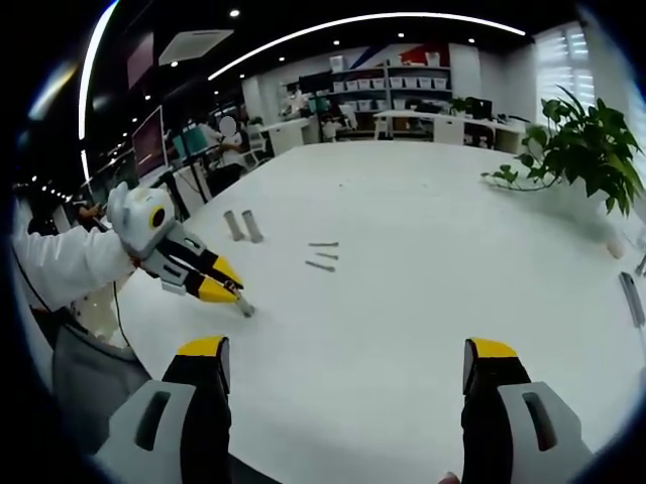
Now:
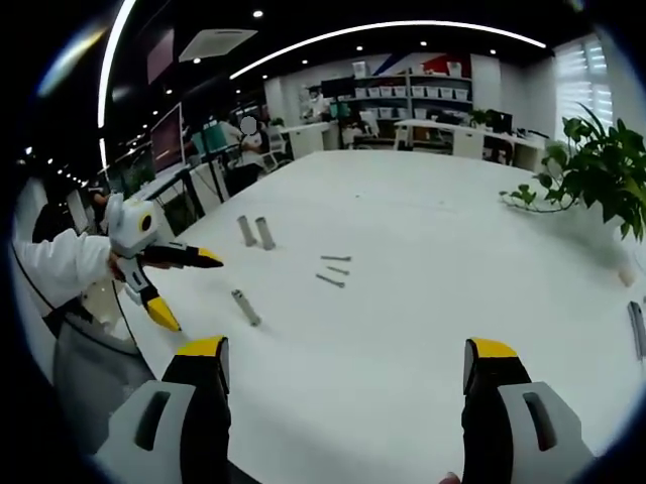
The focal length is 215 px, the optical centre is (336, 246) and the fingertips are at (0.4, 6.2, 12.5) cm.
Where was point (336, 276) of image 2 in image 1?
[325, 261]
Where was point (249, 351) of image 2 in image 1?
[246, 343]
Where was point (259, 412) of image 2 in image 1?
[261, 414]
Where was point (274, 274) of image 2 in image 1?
[264, 265]
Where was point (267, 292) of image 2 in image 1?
[259, 283]
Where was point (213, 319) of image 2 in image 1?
[207, 314]
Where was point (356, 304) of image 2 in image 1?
[347, 287]
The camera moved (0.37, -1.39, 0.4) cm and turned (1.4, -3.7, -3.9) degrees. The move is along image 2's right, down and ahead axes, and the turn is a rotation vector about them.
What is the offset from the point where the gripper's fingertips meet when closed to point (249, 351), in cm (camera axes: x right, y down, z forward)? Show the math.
Same point in image 1: (246, 343)
Lens distortion: too large to triangulate
Estimated depth ≈ 23.4 cm
Right of the camera ≈ -11.0 cm
Down from the camera ≈ 13.3 cm
From the fingertips = (right, down, depth) − fingertips = (-11.0, 13.3, 23.4) − (0.4, 6.2, 12.5) = (-11.4, 7.1, 10.9) cm
Would the fingertips close on that exact spot? no
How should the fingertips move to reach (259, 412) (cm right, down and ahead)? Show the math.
Same point in image 1: (261, 414)
Lens distortion: too large to triangulate
Estimated depth ≈ 16.7 cm
Right of the camera ≈ -8.2 cm
Down from the camera ≈ 17.7 cm
From the fingertips = (right, down, depth) − fingertips = (-8.2, 17.7, 16.7) − (0.4, 6.2, 12.5) = (-8.6, 11.5, 4.2) cm
Would the fingertips close on that exact spot? no
